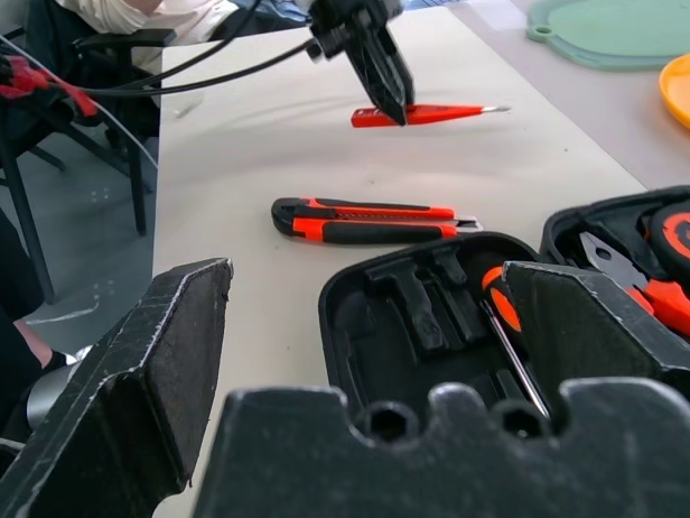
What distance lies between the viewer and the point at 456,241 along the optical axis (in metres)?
0.285

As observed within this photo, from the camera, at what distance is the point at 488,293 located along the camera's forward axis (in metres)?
0.266

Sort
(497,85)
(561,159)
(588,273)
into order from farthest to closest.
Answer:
(497,85), (561,159), (588,273)

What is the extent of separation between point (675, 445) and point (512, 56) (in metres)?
0.556

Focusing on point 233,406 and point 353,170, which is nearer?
point 233,406

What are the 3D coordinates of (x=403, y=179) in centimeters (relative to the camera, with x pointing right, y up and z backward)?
(4.9, 6.6, -37.1)

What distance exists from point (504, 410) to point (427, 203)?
311 mm

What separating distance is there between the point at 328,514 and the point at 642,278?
0.285 meters

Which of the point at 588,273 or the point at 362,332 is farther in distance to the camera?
the point at 362,332

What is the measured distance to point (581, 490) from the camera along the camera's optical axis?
0.133 feet

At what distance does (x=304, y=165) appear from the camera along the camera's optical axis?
39.3cm

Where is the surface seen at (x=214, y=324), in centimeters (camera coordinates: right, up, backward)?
(-2.6, -1.3, -8.8)

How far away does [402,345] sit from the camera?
0.848ft

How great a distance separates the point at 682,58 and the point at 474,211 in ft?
1.008

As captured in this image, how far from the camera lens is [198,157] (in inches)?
16.32

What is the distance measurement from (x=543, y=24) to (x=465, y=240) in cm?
43.2

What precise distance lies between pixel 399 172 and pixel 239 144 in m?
0.159

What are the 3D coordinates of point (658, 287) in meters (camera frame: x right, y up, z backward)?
(0.179, -0.016, -0.254)

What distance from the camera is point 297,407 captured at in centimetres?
5.0

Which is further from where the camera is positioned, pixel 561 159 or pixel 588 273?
pixel 561 159

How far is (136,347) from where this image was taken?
6.0 centimetres

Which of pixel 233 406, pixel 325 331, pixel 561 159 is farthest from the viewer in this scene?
pixel 561 159

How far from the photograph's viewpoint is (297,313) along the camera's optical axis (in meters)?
0.291
